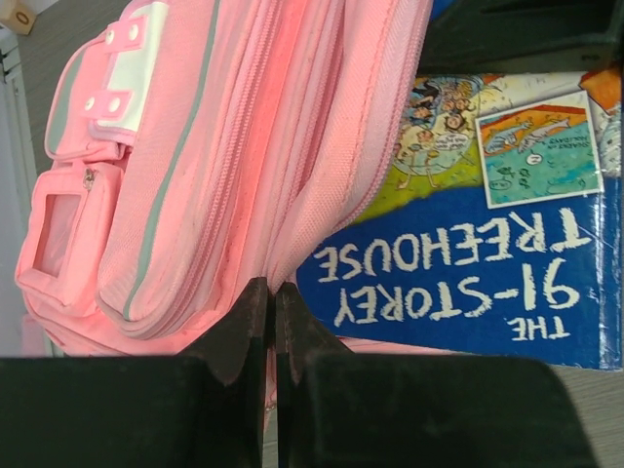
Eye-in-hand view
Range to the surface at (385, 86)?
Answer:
Its depth is about 12.3 cm.
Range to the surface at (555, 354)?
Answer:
Its depth is about 15.5 cm.
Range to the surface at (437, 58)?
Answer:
Its depth is about 17.6 cm.
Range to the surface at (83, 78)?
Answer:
Its depth is about 35.7 cm.
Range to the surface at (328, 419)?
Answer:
Its depth is about 3.1 cm.
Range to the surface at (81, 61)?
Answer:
Its depth is about 37.5 cm.
